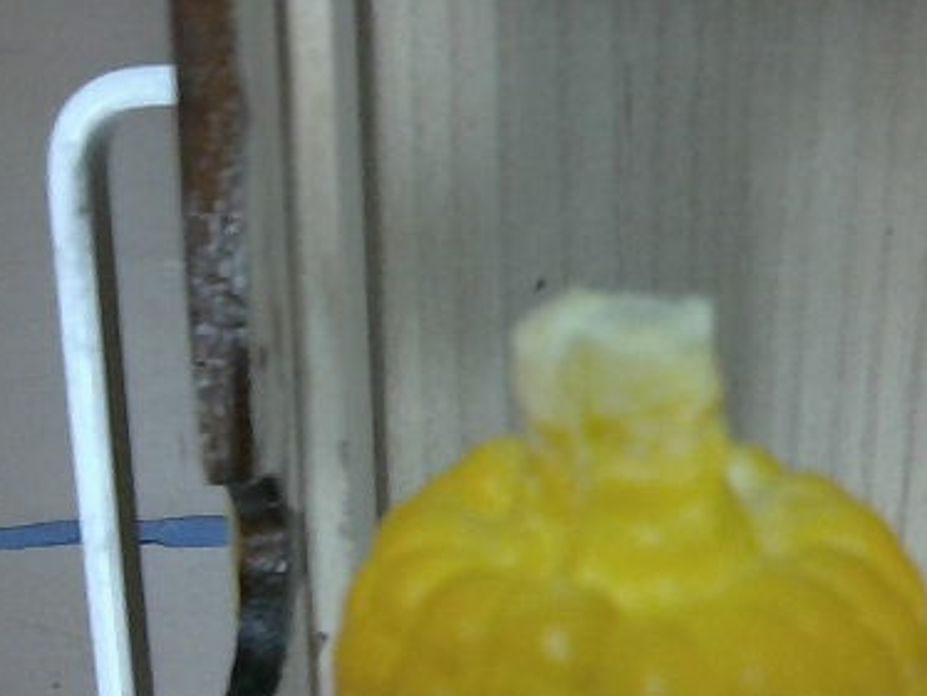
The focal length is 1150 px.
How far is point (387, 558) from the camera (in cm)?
11.2
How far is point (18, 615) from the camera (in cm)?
38.3
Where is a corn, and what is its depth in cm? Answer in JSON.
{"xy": [640, 660], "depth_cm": 10.2}
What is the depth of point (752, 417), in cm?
22.7
